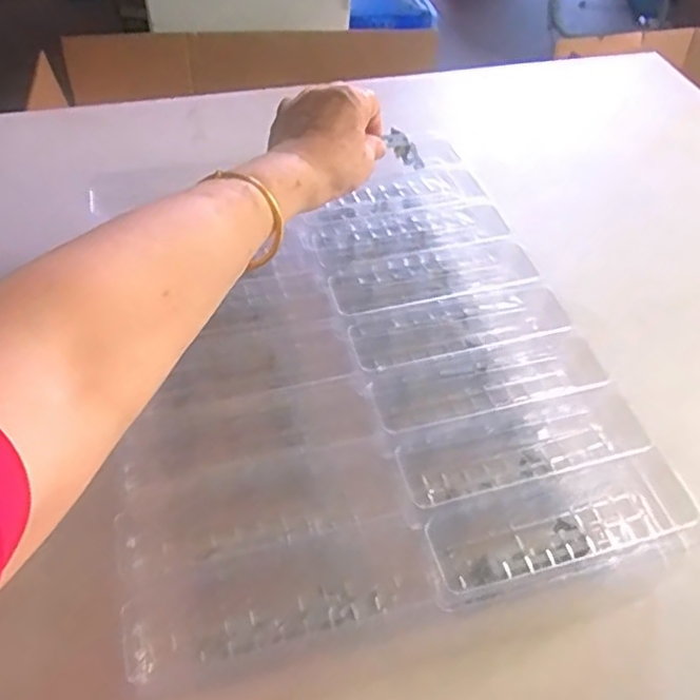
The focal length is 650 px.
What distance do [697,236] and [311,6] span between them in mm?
1467

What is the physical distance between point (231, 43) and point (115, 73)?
0.31 metres

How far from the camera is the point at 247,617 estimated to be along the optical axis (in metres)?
0.36

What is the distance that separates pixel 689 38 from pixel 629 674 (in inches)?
81.10

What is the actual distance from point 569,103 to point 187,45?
1194 millimetres

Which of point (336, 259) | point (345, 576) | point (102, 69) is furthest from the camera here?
point (102, 69)

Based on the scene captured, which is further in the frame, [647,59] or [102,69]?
[102,69]

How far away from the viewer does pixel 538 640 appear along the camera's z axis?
0.41 meters

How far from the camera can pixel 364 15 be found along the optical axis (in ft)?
6.56

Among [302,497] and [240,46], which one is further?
[240,46]

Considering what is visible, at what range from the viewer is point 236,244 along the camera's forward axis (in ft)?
1.29

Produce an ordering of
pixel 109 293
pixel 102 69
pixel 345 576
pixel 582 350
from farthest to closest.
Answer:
pixel 102 69
pixel 582 350
pixel 345 576
pixel 109 293

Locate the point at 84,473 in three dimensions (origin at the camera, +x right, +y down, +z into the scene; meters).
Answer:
(-0.127, 0.059, 0.310)

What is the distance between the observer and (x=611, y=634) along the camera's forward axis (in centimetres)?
41.9

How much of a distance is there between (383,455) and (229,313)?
18.4 centimetres

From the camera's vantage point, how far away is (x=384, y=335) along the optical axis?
50.7 cm

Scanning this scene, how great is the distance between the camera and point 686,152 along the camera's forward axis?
792mm

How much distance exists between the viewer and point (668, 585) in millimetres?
443

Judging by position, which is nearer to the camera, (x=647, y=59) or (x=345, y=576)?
(x=345, y=576)

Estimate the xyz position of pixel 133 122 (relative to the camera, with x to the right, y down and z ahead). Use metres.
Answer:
(-0.261, -0.273, 0.779)

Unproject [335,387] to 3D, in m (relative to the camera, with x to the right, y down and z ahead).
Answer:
(-0.010, 0.027, 0.475)

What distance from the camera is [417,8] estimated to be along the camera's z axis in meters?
2.06

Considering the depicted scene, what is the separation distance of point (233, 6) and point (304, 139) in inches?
63.26
